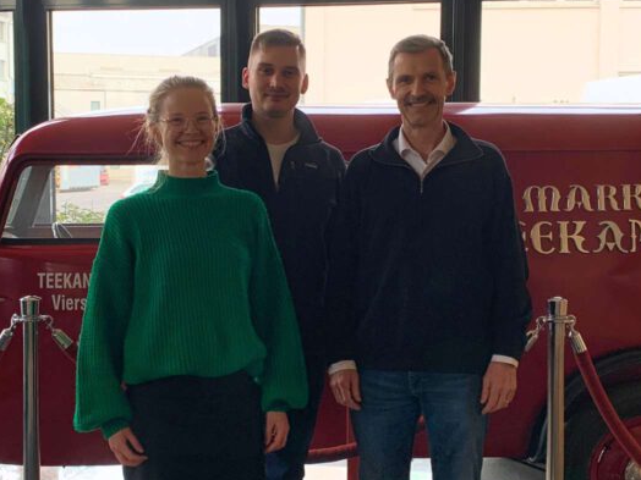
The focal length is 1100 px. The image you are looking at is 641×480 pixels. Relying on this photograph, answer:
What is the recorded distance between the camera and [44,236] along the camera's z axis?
13.5 feet

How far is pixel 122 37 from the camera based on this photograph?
6.52 meters

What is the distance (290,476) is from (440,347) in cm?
54

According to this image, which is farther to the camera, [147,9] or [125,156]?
[147,9]

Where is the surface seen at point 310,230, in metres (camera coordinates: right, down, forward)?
(-0.03, -0.03, 2.97)

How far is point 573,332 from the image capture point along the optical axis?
329 cm

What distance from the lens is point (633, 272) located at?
4078mm

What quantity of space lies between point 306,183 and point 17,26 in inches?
160

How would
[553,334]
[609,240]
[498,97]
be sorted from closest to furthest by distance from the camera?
1. [553,334]
2. [609,240]
3. [498,97]

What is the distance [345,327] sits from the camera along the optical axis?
9.64 feet

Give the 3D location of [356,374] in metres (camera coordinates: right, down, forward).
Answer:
(0.09, 0.36, 2.92)

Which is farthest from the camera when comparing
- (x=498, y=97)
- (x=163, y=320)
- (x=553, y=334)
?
(x=498, y=97)

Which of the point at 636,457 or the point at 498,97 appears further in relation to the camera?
the point at 498,97

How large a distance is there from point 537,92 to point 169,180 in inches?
160

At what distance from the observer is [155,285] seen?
2.53 meters

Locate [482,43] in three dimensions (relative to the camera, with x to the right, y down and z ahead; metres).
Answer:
(0.90, -1.09, 6.29)

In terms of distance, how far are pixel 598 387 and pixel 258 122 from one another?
1323 mm

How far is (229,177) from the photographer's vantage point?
292cm

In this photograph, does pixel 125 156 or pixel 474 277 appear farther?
pixel 125 156

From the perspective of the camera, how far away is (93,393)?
2482 mm

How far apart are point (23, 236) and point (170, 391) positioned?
180cm

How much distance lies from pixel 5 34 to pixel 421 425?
3919 mm

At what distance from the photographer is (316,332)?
296cm
